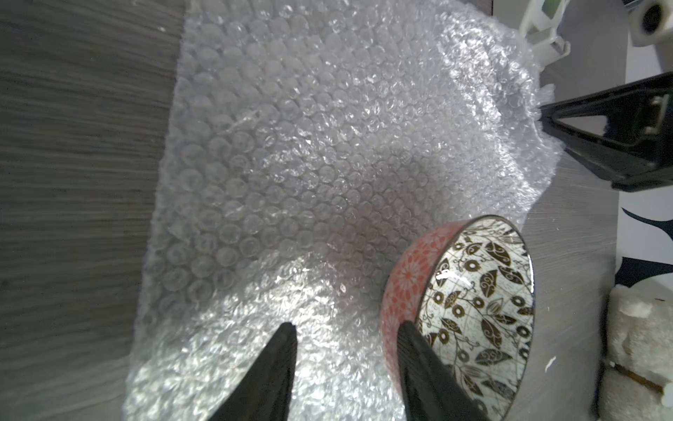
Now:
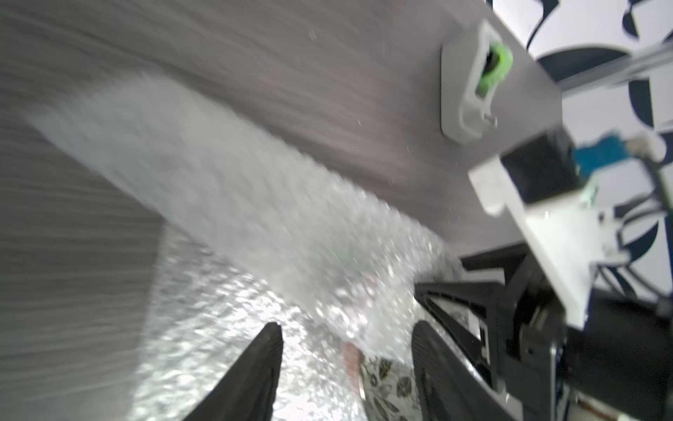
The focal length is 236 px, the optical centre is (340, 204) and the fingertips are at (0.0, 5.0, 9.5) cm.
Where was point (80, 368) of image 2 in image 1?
[56, 386]
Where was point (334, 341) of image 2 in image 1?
[369, 321]
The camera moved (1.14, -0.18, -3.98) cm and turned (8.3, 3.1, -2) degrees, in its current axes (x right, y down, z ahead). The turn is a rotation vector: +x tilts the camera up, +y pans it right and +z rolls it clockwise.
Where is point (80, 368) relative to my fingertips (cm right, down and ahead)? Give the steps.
Match in image 1: (56, 386)
Lens distortion: small
Without the rotation = (56, 386) rotated by (-8.3, -3.1, 2) degrees = (-31, 453)
Parallax in x = -31 − 80 = -111 px
Pixels from centre = -31 − 340 = -371 px
Depth = (focal length × move right − pixels from centre × move ahead) / parallax = (236 × 1.14 − (-371) × (-3.98)) / (-111) = (269.04 − 1476.58) / (-111) = -1207.54 / (-111) = 10.9 cm
Right of the camera ≈ -12.1 cm
Down from the camera ≈ 7.2 cm
From the fingertips = (right, down, depth) − fingertips = (-12.1, 7.2, 10.9) − (0.0, 5.0, 9.5) = (-12.1, 2.2, 1.4) cm
Would the fingertips close on that exact spot? no
